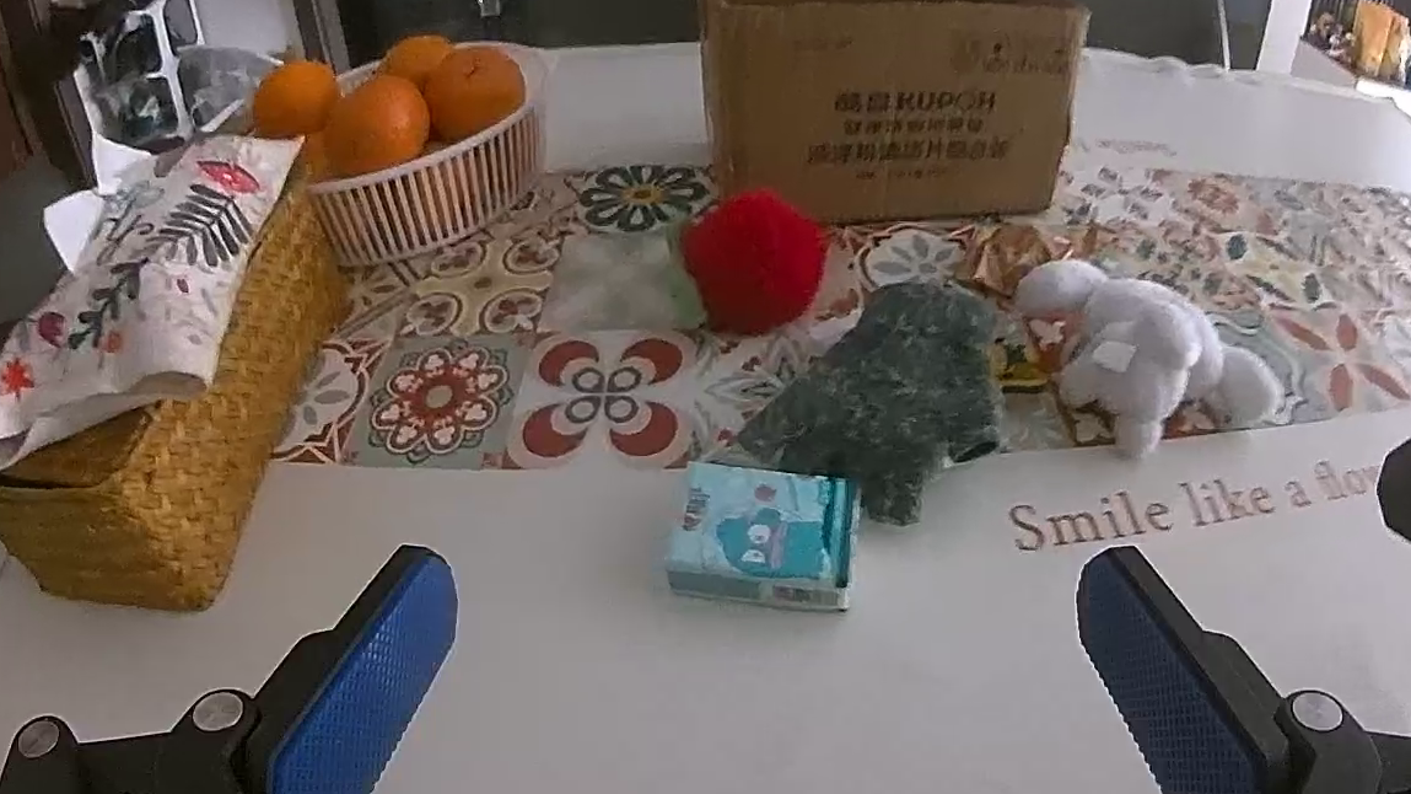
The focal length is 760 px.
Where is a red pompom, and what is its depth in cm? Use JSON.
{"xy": [758, 259], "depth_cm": 38.7}
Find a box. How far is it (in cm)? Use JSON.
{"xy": [867, 81], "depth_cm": 42.6}
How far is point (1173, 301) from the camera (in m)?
0.350
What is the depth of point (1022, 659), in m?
0.267
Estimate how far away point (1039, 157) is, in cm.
47.6
